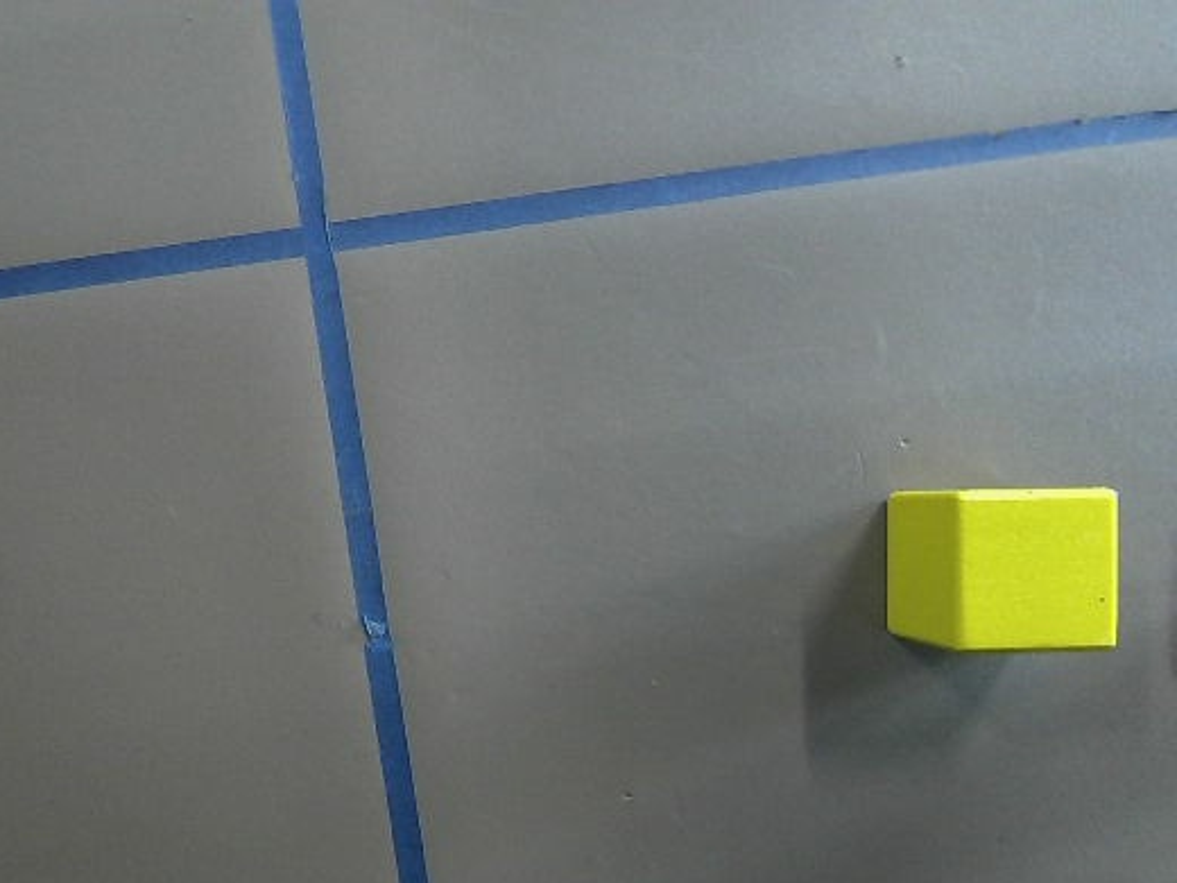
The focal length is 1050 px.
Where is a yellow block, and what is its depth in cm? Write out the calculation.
Location: (988, 567)
Endpoints: (1002, 490), (1002, 648)
Span in pixels = 648 - 490 = 158 px
Real span ≈ 4.7 cm
Depth = focal length * real span / span in pixels = 1050 * 4.7 / 158 = 31.2 cm
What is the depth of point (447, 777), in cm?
35.9
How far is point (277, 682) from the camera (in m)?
0.357
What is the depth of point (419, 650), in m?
0.358
